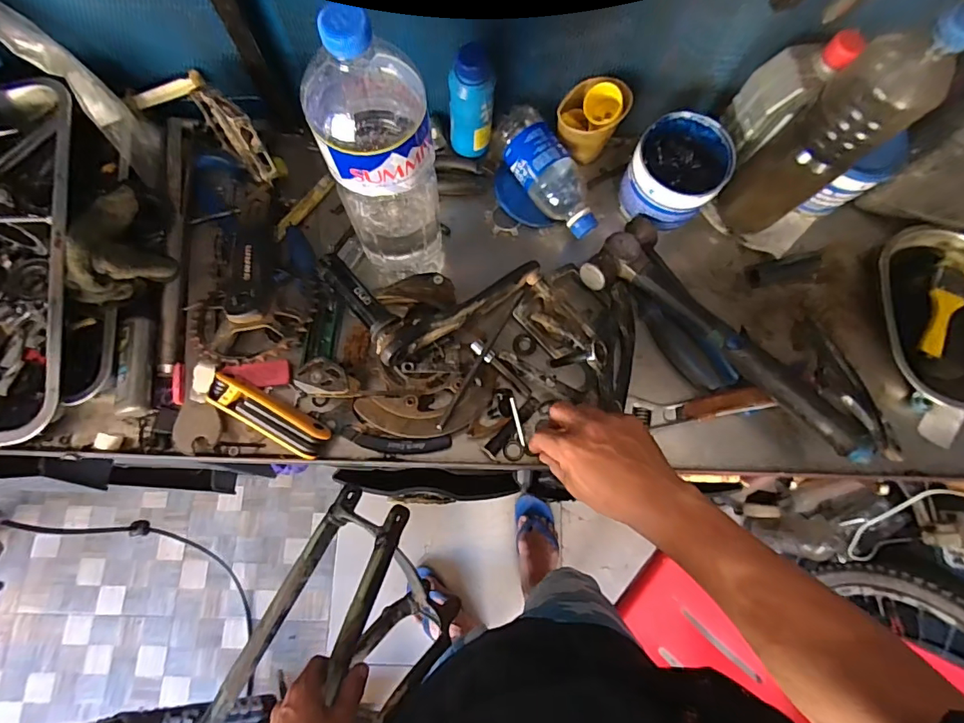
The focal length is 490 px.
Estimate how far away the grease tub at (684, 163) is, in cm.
55.9
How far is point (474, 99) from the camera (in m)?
0.52
